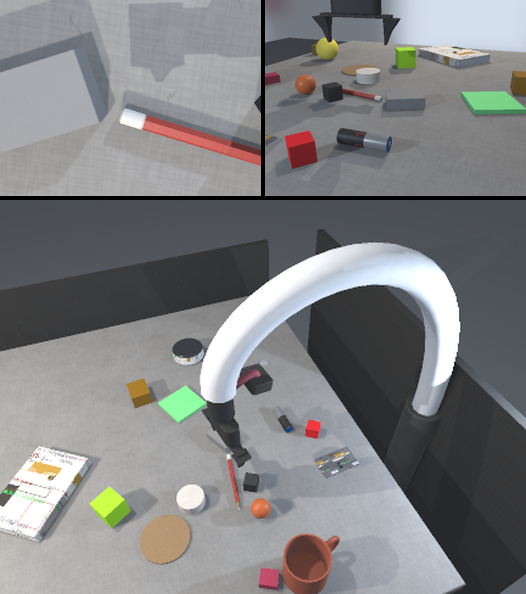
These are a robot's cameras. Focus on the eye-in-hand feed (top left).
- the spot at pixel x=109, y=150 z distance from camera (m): 0.25
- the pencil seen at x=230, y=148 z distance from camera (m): 0.24
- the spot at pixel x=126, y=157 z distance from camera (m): 0.25
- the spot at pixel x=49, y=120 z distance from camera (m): 0.24
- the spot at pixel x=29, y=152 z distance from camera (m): 0.26
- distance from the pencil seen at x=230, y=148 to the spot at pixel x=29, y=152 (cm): 11
